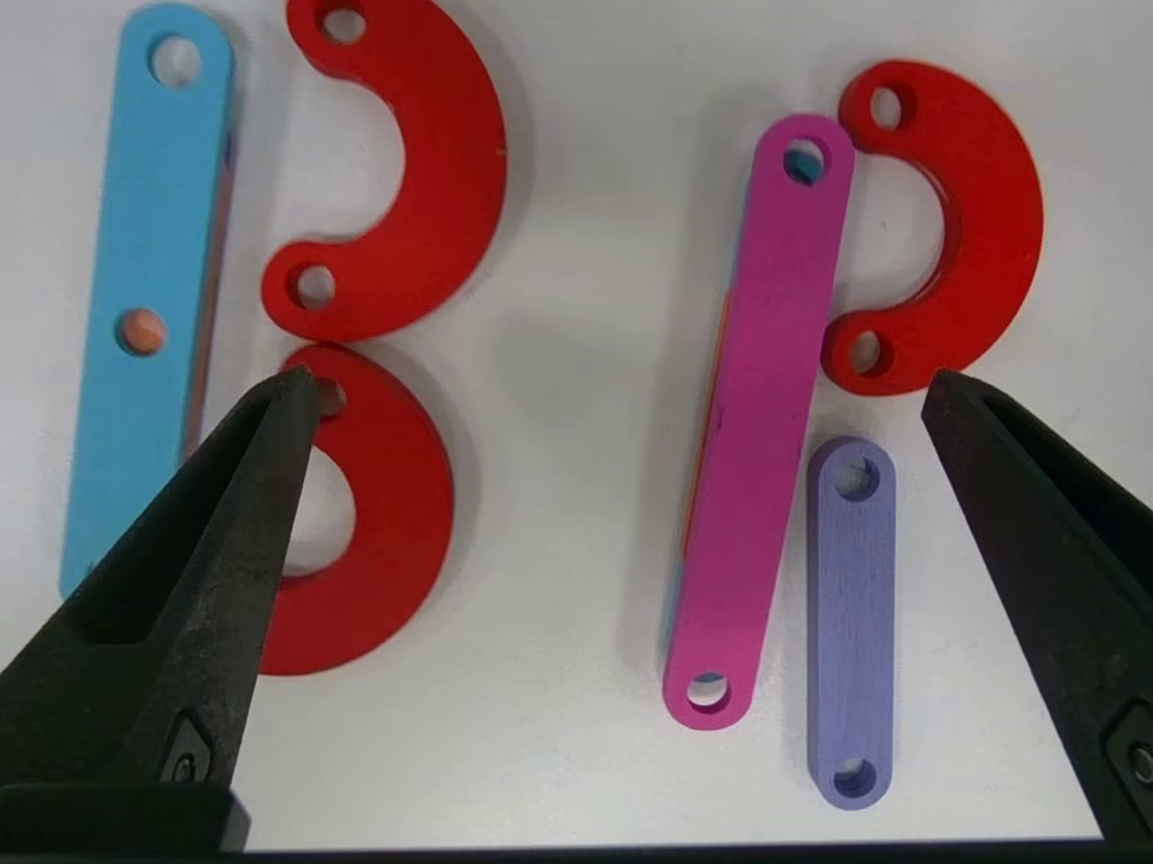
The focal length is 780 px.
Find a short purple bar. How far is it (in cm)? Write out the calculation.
Pixel: (851, 616)
Edge pixels: (806, 622), (894, 623)
Size in pixels = √((894 - 806)² + (623 - 622)²) = 88 px
Physical size ≈ 2.0 cm
Distance from the camera = focal length × physical size / size in pixels = 780 × 2.0 / 88 = 17.7 cm
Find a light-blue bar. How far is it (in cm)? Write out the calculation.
Pixel: (149, 303)
Edge pixels: (89, 296), (204, 309)
Size in pixels = √((204 - 89)² + (309 - 296)²) = 116 px
Physical size ≈ 2.2 cm
Distance from the camera = focal length × physical size / size in pixels = 780 × 2.2 / 116 = 14.8 cm
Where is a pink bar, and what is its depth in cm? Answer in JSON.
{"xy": [766, 412], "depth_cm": 16.0}
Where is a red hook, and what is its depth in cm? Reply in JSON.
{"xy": [964, 228], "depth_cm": 16.2}
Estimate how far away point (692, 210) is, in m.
0.165
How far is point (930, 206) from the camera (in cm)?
16.8
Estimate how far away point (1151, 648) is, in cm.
7.4
